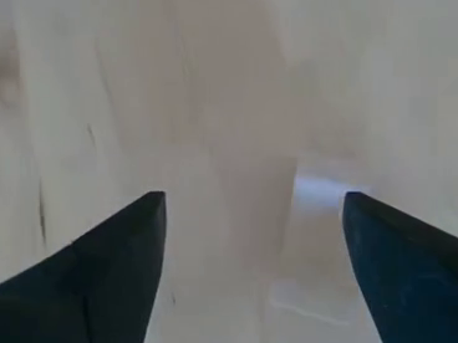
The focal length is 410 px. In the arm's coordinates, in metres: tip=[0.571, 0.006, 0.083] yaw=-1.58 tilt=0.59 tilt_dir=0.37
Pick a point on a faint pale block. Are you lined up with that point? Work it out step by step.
Faint pale block: at (310, 244)
Going straight down, the gripper lands at: (284, 212)
Error right in the picture ≈ 0.011 m
Error up in the picture ≈ -0.014 m
Picture right, in the arm's axes = (cos(yaw), sin(yaw)) = (cos(-1.58), sin(-1.58)) = (-0.009, -1.000)
Picture up, in the arm's axes = (-sin(yaw), cos(yaw)) = (1.000, -0.009)
Move = error right × picture right + error up × picture up = 0.011 × (-0.009, -1.000) + (-0.014) × (1.000, -0.009) = (-0.014, -0.011) m
Target = tip + move = (0.571, 0.006) + (-0.014, -0.011) = (0.557, -0.005) m
Distance to move = √((-0.014)² + (-0.011)²) = 0.018 m
Lined up (within 0.02 m)? 0.018 < 0.02, so yes
